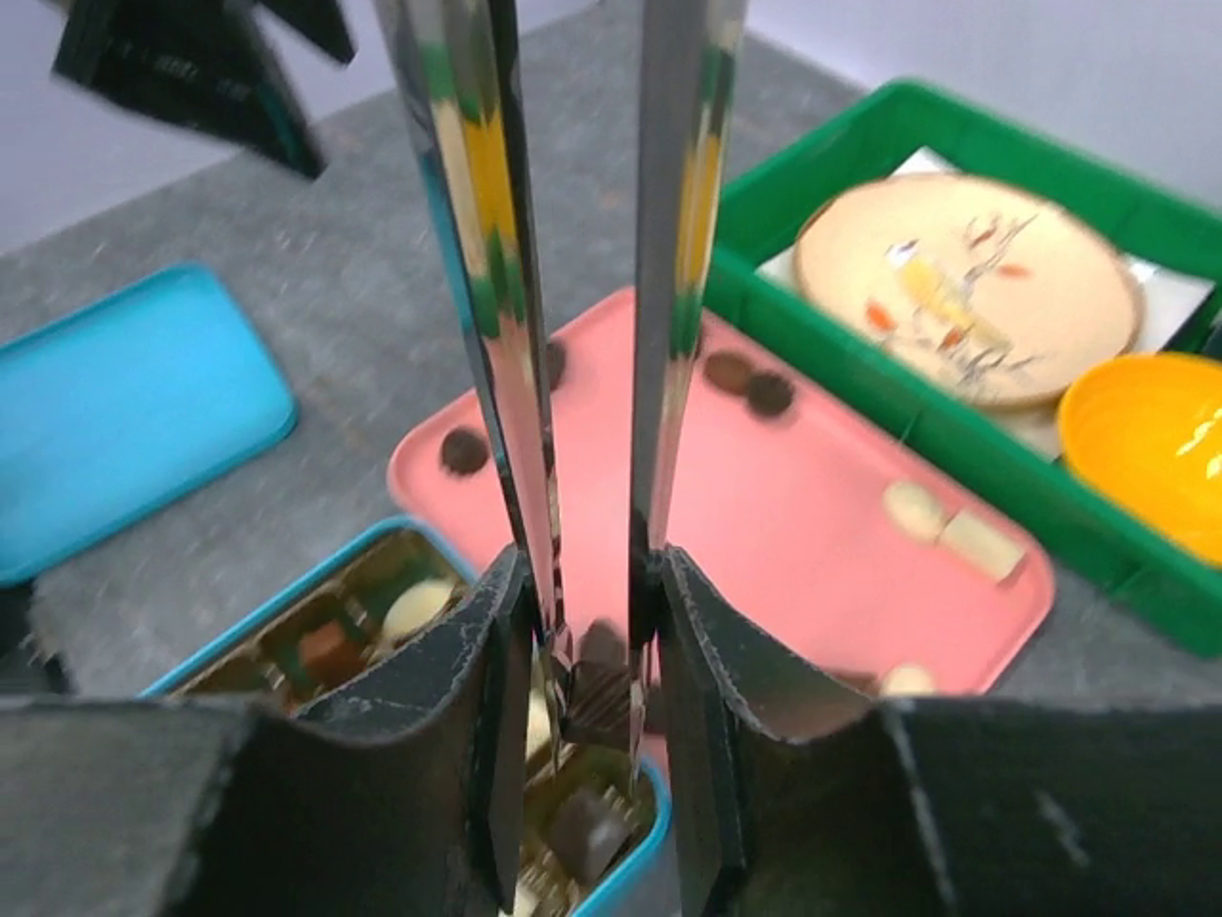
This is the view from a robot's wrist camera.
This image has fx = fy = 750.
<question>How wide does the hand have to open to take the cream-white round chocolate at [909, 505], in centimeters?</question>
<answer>The breadth of the cream-white round chocolate at [909, 505] is about 3.4 centimeters.</answer>
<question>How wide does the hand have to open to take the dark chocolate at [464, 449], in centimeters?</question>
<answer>The breadth of the dark chocolate at [464, 449] is about 2.7 centimeters.</answer>
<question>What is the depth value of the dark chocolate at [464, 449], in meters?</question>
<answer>Relative to the camera, the dark chocolate at [464, 449] sits at a depth of 0.418 meters.</answer>
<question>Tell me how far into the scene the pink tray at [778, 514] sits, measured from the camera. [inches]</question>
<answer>The range from the camera to the pink tray at [778, 514] is 15.8 inches.</answer>
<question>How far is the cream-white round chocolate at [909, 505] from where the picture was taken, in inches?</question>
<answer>From the viewpoint of this photo, the cream-white round chocolate at [909, 505] is 15.3 inches away.</answer>
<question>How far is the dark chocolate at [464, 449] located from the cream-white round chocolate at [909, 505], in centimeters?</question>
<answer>The distance from the dark chocolate at [464, 449] to the cream-white round chocolate at [909, 505] is 24.1 centimeters.</answer>
